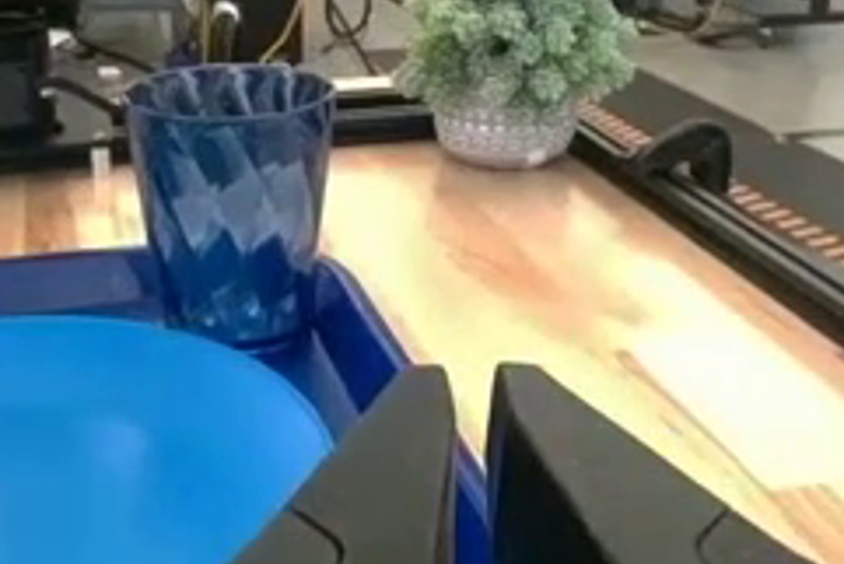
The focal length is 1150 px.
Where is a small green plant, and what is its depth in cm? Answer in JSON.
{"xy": [523, 40], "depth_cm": 66.2}
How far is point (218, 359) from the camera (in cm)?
44.6
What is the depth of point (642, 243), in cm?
61.6
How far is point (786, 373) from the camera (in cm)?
48.2
